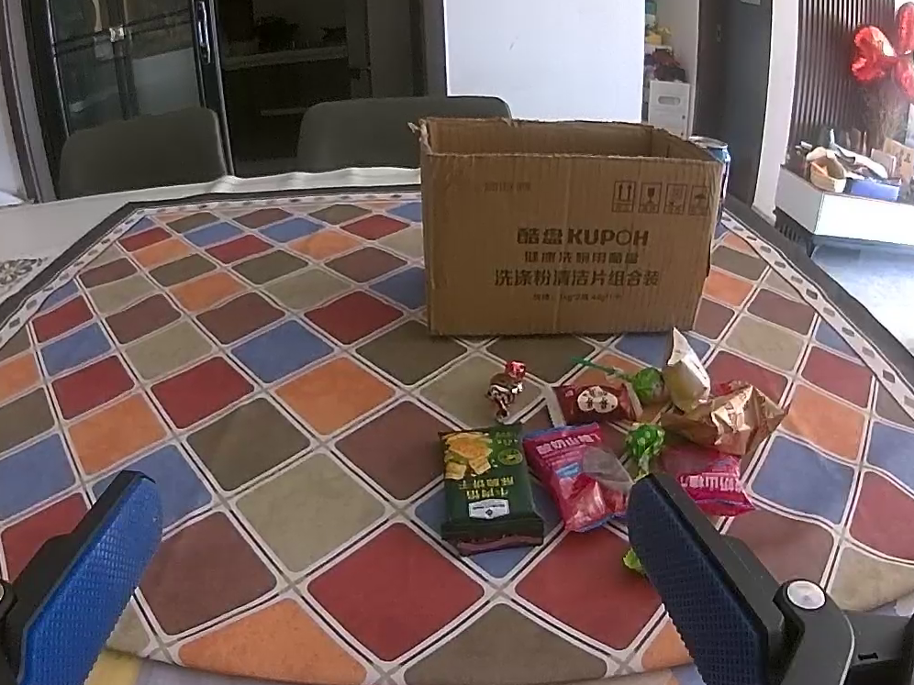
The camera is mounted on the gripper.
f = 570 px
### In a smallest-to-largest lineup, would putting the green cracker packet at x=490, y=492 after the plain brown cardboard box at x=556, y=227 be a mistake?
yes

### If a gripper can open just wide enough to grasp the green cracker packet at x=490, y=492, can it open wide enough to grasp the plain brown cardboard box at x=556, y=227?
no

